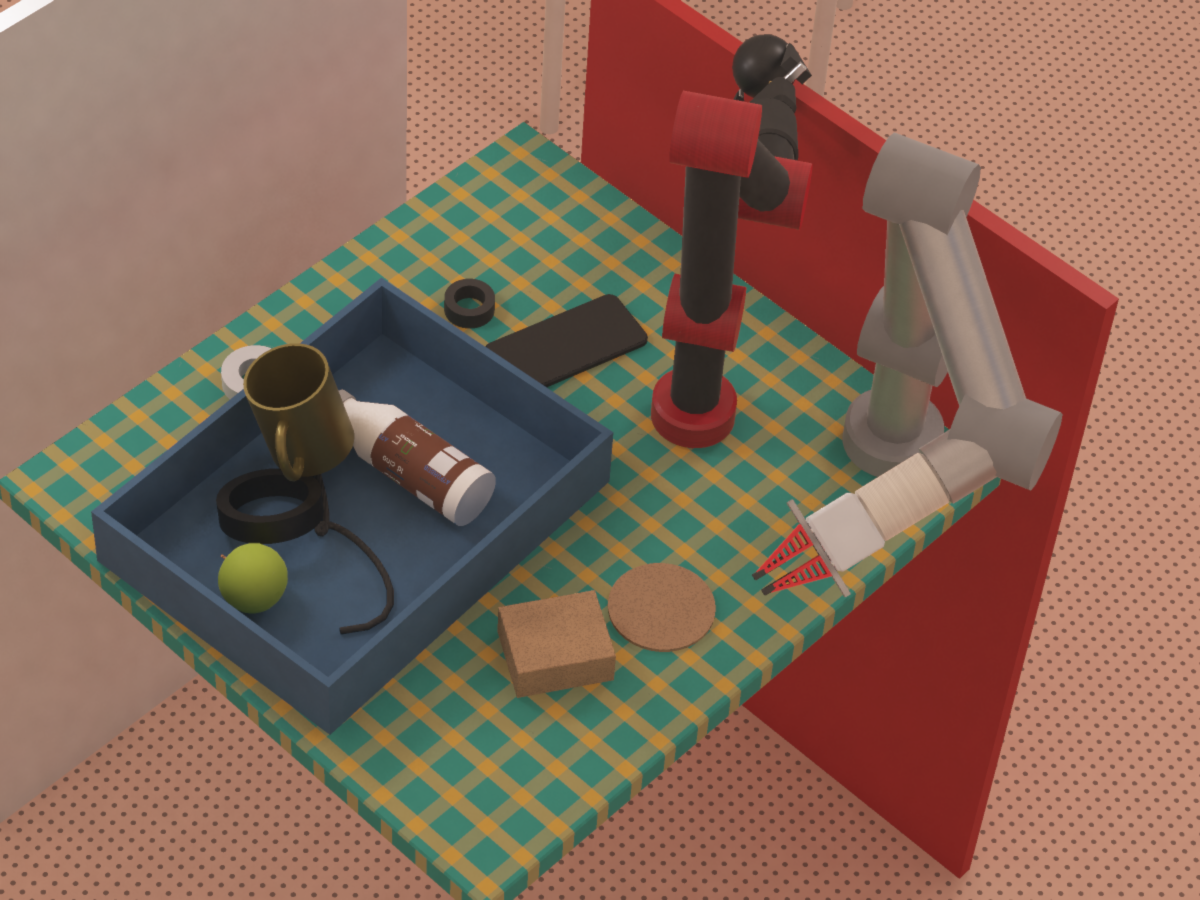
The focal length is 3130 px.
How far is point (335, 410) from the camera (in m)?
2.960
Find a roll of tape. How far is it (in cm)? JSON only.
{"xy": [269, 524], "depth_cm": 292.6}
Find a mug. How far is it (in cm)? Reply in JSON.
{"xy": [299, 410], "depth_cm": 292.3}
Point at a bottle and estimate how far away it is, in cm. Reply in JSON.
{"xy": [419, 460], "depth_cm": 298.4}
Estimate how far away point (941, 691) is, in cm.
360.8
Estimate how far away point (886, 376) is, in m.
2.995
